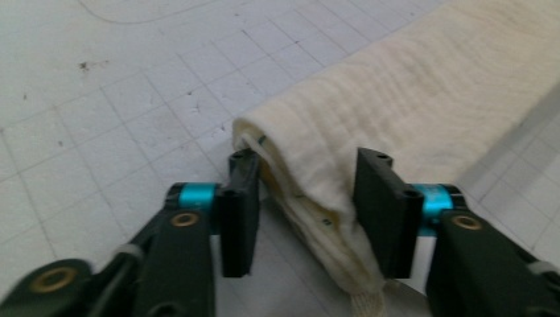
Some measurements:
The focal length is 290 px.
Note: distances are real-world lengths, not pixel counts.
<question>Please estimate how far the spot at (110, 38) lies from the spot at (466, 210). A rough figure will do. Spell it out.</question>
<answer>Seventeen centimetres</answer>
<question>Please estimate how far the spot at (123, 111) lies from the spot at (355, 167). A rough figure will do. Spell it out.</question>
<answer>Ten centimetres</answer>
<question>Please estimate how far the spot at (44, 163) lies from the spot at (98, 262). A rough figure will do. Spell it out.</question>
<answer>Five centimetres</answer>
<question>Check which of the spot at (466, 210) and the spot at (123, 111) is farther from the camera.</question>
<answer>The spot at (123, 111)</answer>
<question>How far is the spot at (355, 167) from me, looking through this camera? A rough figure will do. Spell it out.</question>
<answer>Ten centimetres</answer>
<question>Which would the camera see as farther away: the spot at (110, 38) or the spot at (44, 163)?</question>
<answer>The spot at (110, 38)</answer>
